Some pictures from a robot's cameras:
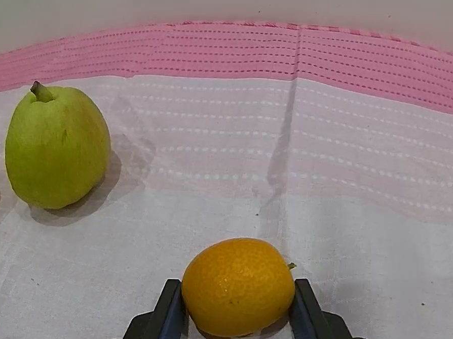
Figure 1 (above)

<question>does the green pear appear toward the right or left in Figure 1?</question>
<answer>Left</answer>
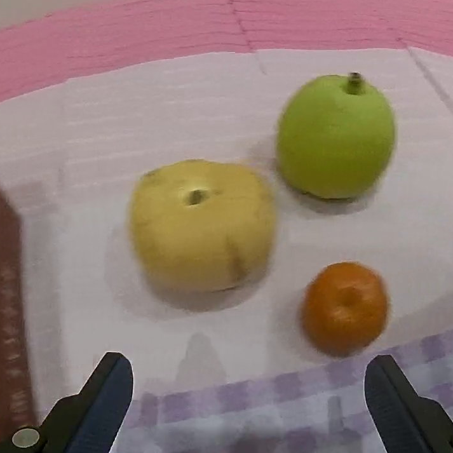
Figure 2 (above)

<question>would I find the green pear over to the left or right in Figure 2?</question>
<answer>Right</answer>
